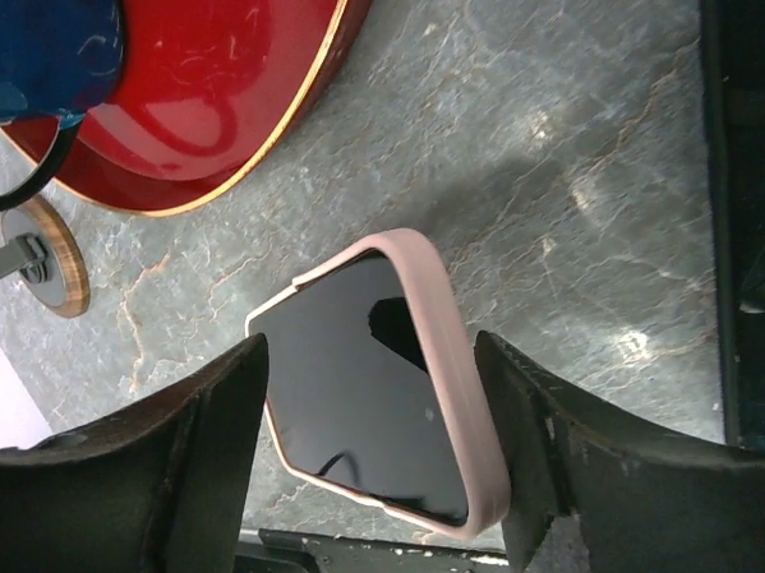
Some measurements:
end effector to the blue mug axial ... 10.5 centimeters
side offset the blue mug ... left by 12.1 centimeters
